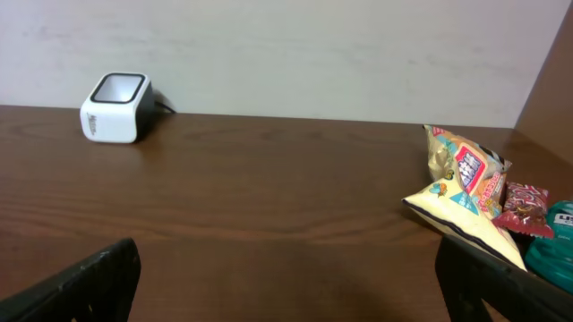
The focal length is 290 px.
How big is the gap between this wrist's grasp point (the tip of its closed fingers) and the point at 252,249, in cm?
22.5

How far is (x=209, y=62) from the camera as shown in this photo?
1.841 ft

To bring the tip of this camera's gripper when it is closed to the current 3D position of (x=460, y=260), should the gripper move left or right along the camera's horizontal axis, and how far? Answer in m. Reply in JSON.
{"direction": "right", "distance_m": 0.051}

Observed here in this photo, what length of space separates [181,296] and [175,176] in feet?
0.63

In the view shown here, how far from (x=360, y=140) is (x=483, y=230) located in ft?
0.91

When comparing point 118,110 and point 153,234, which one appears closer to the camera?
point 153,234

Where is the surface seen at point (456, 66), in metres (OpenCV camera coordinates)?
(0.340, -0.184, 0.569)

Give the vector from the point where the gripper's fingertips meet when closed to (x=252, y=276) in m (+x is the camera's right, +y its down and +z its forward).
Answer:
(-0.031, 0.078, 0.185)

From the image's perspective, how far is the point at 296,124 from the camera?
58.8 centimetres

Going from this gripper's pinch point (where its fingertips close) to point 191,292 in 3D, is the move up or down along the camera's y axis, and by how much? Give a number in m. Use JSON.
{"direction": "down", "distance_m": 0.086}

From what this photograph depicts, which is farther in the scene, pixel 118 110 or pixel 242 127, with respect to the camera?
pixel 242 127

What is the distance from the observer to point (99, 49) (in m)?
0.54

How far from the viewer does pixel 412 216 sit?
1.198ft

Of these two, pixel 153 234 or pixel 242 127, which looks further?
pixel 242 127

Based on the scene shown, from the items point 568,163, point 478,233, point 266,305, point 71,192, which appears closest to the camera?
point 266,305

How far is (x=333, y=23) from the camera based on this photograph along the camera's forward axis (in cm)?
53.0

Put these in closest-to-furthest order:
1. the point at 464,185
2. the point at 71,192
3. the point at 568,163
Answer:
the point at 464,185, the point at 71,192, the point at 568,163

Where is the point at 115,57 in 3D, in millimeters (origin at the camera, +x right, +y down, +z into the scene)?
(-318, -193, 546)

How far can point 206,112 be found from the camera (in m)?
0.61

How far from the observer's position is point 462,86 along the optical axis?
589mm

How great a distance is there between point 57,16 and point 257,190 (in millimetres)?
481

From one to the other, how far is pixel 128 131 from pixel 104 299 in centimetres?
46.1

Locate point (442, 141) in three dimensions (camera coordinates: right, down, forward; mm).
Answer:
(212, -24, 386)

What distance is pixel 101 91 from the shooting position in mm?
478

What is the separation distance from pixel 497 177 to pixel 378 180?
14.7 centimetres

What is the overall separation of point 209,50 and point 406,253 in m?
0.48

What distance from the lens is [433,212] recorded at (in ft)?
1.04
